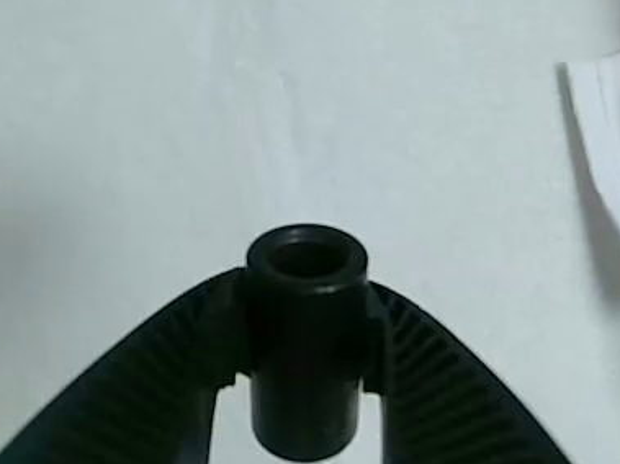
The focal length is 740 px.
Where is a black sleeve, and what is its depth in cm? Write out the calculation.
Position in the image: (306, 373)
Opposite edges: (313, 224), (319, 459)
Size in pixels = sqrt((319 - 313)**2 + (459 - 224)**2) = 235 px
True size ~ 4.3 cm
Depth = focal length * true size / size in pixels = 740 * 4.3 / 235 = 13.5 cm
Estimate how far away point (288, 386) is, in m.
0.126
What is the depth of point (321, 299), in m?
0.118
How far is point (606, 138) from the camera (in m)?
0.254
